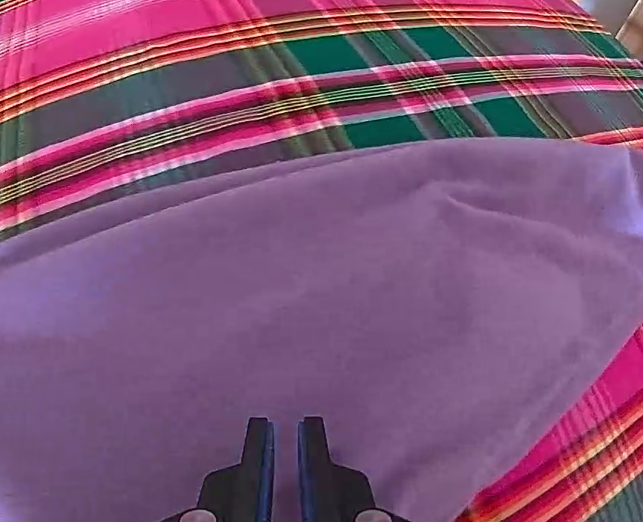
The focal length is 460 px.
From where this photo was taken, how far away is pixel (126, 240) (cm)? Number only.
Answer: 15
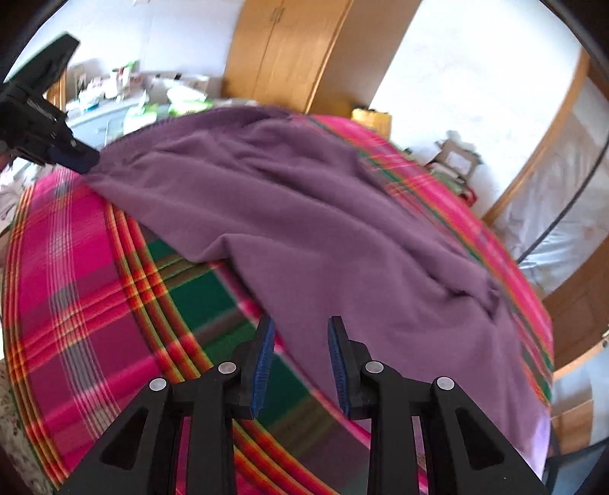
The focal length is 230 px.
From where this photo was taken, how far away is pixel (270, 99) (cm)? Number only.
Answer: 101
